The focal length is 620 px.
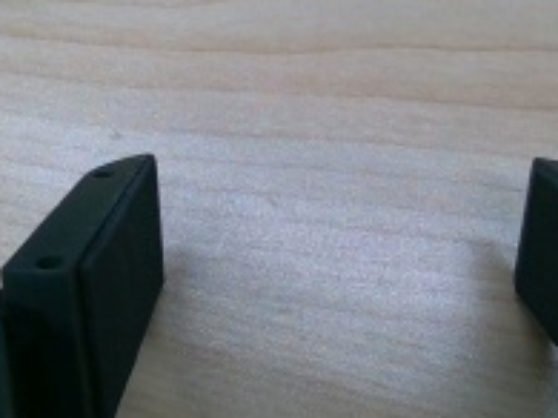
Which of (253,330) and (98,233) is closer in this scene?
(98,233)

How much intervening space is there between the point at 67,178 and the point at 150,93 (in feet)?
0.078

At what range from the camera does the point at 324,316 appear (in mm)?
103

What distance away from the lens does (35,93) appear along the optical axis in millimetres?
124

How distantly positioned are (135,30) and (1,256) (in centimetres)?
5.4

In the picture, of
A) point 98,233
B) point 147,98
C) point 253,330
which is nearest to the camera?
point 98,233

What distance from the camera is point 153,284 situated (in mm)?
93

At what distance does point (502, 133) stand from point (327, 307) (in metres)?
0.049

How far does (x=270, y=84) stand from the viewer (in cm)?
12.4

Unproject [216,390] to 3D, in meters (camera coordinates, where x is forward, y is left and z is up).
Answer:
(0.098, 0.010, -0.028)

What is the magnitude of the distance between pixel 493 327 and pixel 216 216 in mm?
51

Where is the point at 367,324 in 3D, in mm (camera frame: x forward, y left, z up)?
(103, -15, -19)

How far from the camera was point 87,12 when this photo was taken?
13.3cm

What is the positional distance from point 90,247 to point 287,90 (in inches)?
2.58

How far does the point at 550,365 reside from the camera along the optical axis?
9.9 centimetres

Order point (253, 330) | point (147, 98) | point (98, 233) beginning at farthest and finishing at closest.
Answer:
point (147, 98)
point (253, 330)
point (98, 233)

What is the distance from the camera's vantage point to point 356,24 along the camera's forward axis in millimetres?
132

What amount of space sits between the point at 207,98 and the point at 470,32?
5.8cm

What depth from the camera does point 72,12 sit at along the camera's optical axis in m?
0.133

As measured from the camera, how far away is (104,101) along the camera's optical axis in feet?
0.403

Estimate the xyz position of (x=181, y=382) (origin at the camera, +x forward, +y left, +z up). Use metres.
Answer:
(0.099, 0.015, -0.027)

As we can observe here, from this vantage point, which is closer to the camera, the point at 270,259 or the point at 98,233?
the point at 98,233

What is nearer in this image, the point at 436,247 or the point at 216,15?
the point at 436,247
